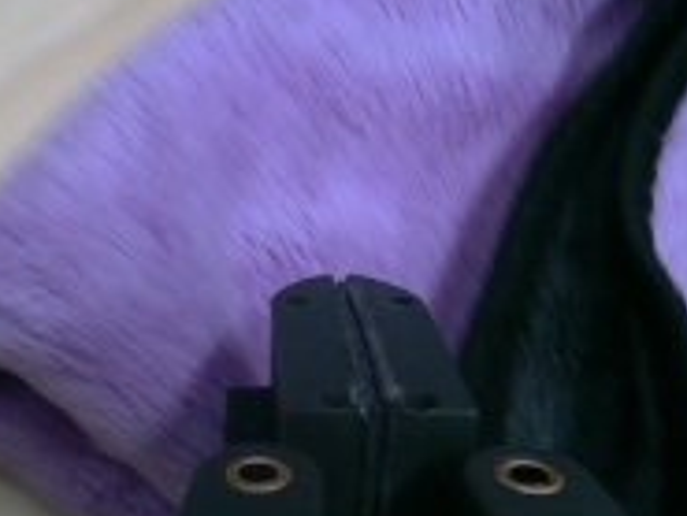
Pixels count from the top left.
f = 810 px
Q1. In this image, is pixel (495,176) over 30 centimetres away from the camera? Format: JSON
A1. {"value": false}

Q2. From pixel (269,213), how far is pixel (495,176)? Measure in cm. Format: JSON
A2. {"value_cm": 5.7}

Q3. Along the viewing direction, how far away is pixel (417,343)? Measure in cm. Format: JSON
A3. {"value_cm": 9.1}

